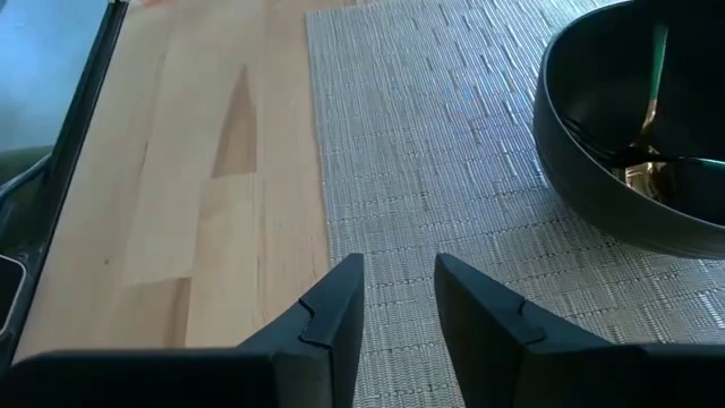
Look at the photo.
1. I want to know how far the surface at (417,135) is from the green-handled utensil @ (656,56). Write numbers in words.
One hundred forty-five millimetres
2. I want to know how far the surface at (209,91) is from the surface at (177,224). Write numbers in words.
One hundred twenty-four millimetres
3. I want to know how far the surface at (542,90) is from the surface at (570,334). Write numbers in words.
One hundred forty-seven millimetres
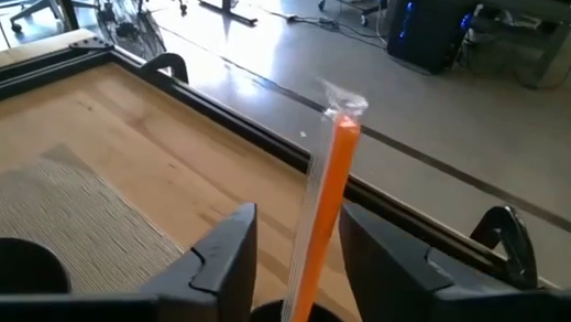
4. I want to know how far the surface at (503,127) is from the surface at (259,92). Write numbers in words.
One thousand four hundred seventy-four millimetres
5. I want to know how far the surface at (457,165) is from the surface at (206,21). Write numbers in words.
Two thousand three hundred twenty-nine millimetres
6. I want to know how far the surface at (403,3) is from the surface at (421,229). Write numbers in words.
Two thousand six hundred forty-eight millimetres
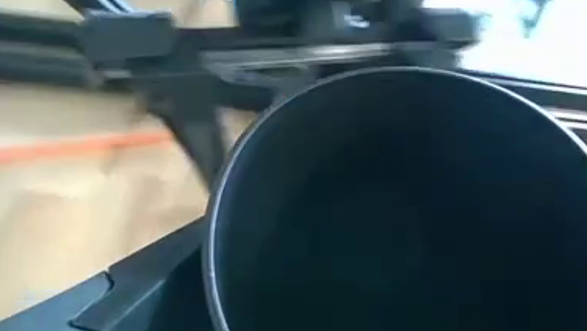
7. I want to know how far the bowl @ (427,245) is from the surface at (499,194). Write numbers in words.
Twenty-seven millimetres
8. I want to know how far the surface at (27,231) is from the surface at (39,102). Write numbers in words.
One hundred twenty-six millimetres
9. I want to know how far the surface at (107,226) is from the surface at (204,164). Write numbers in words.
One hundred forty-seven millimetres
